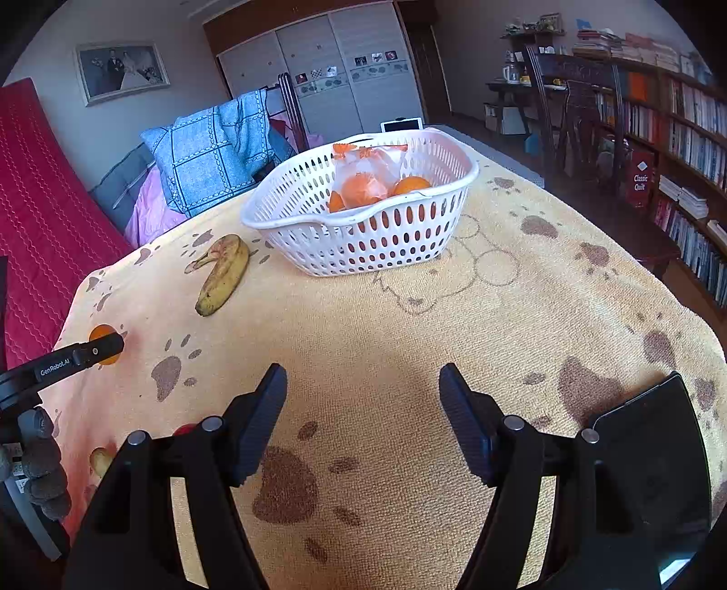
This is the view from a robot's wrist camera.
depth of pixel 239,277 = 24.7 centimetres
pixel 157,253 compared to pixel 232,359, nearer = Pixel 232,359
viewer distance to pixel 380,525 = 9.4 centimetres
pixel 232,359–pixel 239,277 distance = 9.1 centimetres
